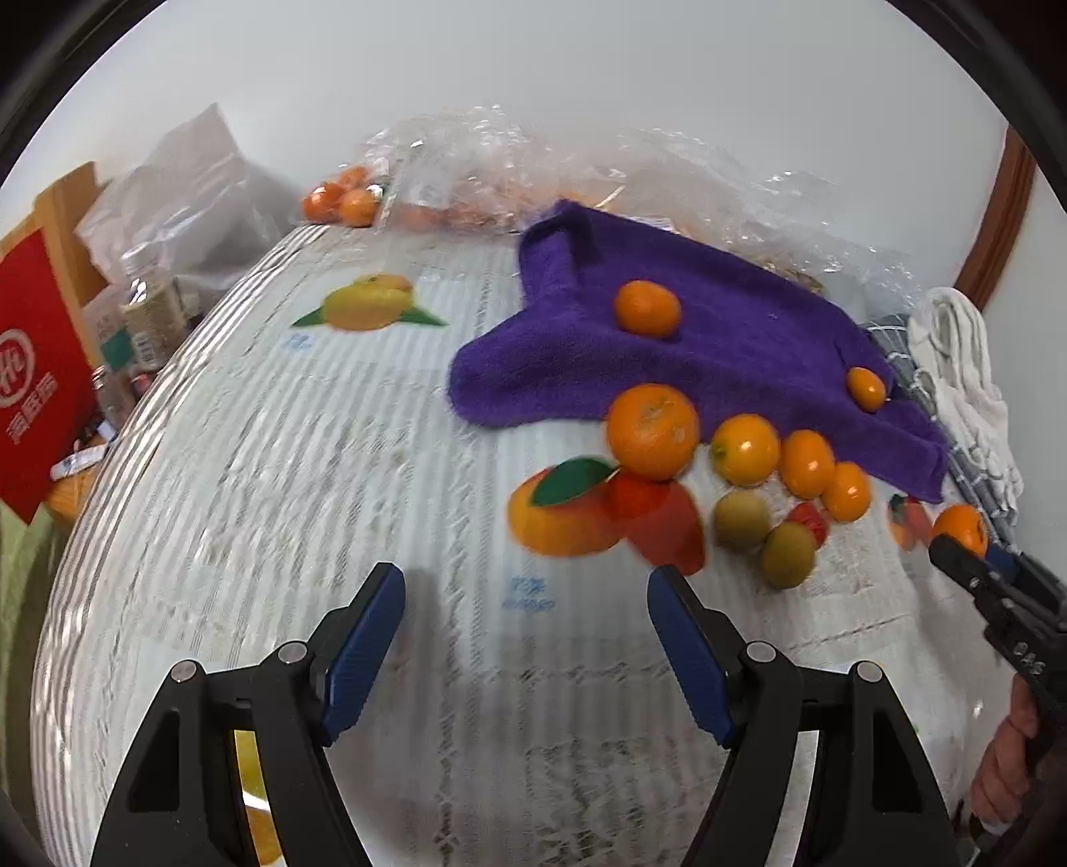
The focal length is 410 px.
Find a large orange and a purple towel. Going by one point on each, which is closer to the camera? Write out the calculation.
Large orange: at (653, 425), depth ~ 15.4 cm
Purple towel: at (757, 344), depth ~ 27.1 cm
Compare the depths: 15.4 < 27.1
Closer: large orange
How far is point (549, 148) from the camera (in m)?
0.306
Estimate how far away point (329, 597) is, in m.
0.116
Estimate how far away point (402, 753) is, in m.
0.091
